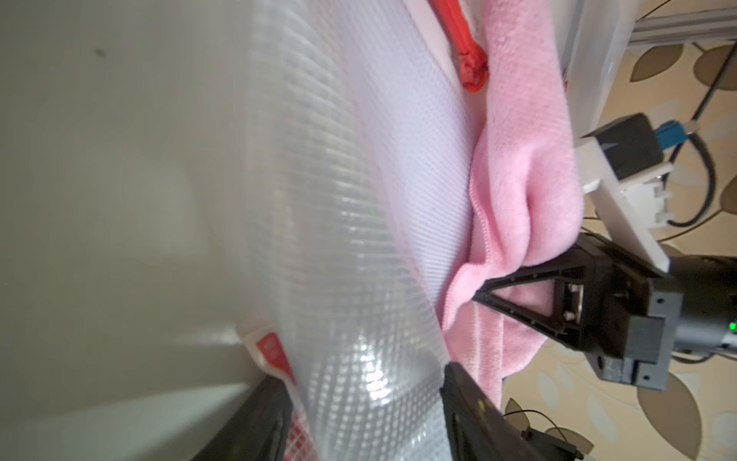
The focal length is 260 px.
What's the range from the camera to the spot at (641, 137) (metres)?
0.169 metres
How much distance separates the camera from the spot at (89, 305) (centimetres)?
4.7 centimetres
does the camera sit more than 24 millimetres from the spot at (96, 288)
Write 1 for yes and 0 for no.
1
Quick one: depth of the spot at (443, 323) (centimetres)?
17.8 centimetres
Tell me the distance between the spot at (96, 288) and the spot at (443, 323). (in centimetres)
17.4 centimetres
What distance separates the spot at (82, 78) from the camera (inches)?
1.5 inches
